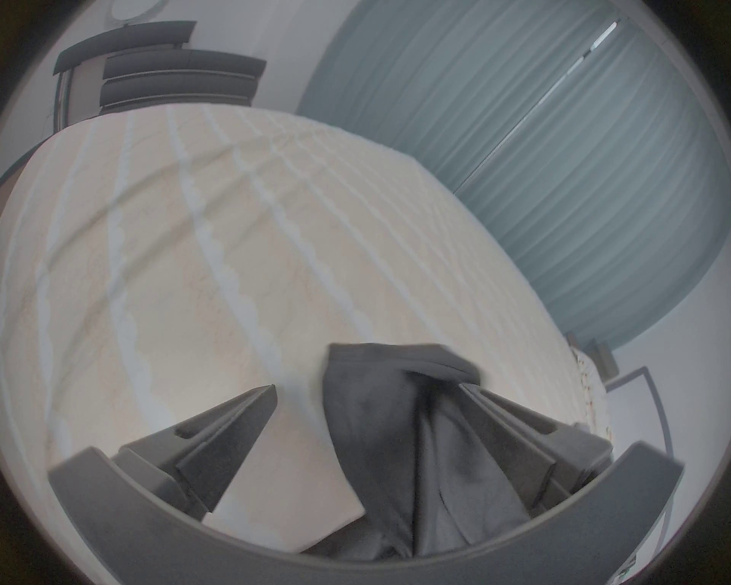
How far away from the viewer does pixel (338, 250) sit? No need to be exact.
20 cm

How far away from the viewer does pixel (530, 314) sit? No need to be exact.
51 cm

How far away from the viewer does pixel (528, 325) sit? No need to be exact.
44 cm

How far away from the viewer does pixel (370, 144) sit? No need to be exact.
63 cm

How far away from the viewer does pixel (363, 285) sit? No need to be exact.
19 cm

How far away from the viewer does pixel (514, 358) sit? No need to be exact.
28 cm

